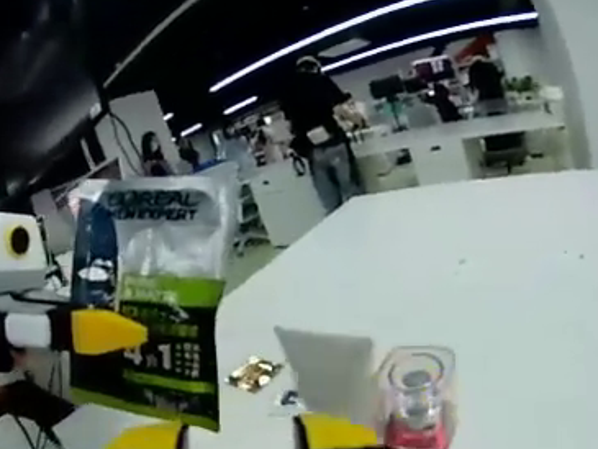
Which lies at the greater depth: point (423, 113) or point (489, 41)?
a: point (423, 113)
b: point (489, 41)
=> b
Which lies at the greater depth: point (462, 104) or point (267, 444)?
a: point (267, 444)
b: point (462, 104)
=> b
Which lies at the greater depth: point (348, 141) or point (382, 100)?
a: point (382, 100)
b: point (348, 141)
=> a
